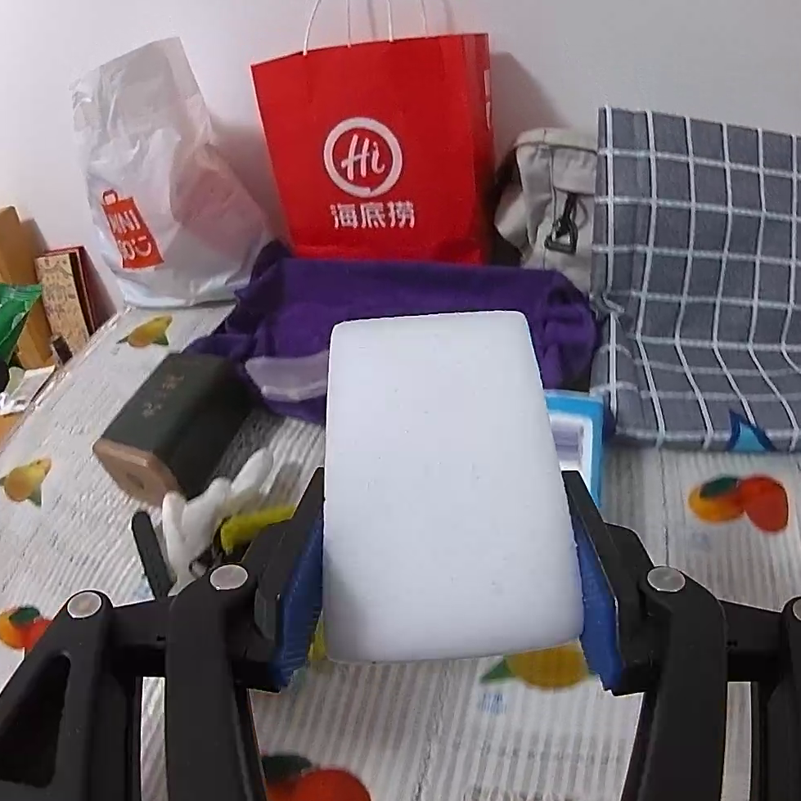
**Question:** Moving a pointer rightward across the image, is the white sponge block at 448,537 reached after the green packet at 17,300?
**Answer:** yes

**Question:** Would the white sponge block at 448,537 overhang the gripper less than the grey checked cloth at 717,226 does?
**Answer:** yes

**Question:** Should the robot plan a wider path for the grey checked cloth at 717,226 than for the white sponge block at 448,537?
**Answer:** yes

**Question:** Suppose someone stood far beyond both objects, looking straight back toward the camera. Which would be farther from them, the white sponge block at 448,537 or the green packet at 17,300?
**Answer:** the white sponge block

